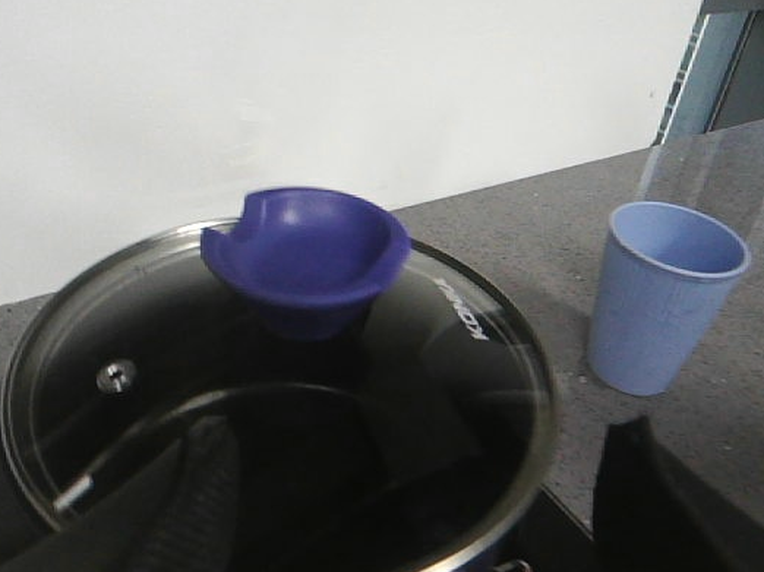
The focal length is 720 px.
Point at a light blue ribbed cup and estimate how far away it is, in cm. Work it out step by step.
Location: (635, 321)
Edges: (594, 372), (698, 212)
Apparent size = sqrt((698 - 594)**2 + (372 - 212)**2) = 191 px
Real size ~ 12.1 cm
Depth = focal length * real size / apparent size = 720 * 12.1 / 191 = 45.6 cm
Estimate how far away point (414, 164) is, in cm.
60.4
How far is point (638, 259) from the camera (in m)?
0.408
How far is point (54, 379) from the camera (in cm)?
21.8
